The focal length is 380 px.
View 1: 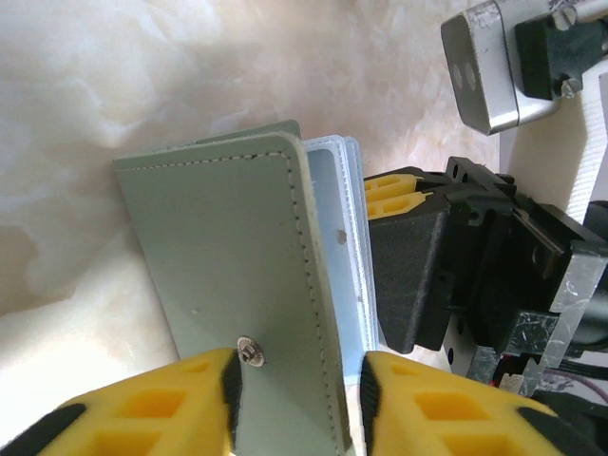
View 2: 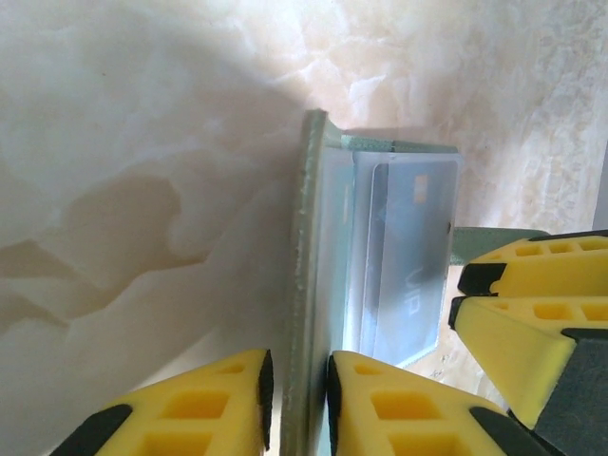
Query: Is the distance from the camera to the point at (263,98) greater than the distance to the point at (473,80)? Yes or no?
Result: No.
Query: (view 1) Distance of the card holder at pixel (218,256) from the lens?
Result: Estimated at 0.094 metres.
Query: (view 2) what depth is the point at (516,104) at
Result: Its depth is about 0.233 metres.
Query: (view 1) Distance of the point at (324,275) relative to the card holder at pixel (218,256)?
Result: It comes to 0.031 metres.
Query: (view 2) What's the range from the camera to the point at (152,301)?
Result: Approximately 0.092 metres.
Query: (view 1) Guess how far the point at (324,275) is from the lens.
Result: Estimated at 0.077 metres.
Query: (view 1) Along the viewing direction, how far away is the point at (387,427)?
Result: That's 0.071 metres.
